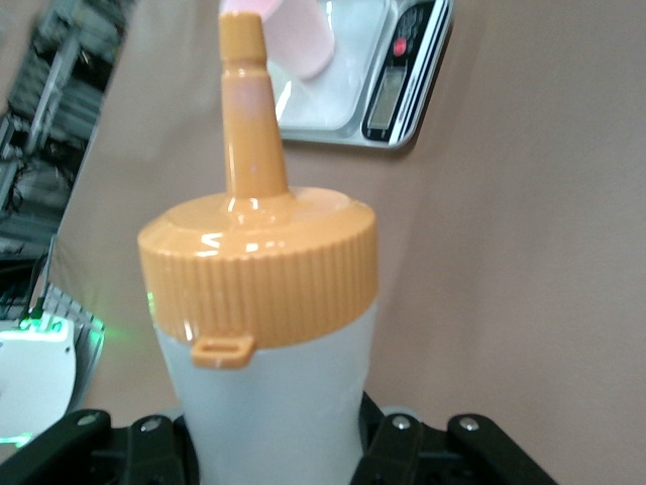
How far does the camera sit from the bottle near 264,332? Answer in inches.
About 3.0 inches.
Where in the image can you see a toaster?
Not in view.
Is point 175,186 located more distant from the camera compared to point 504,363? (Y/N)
Y.
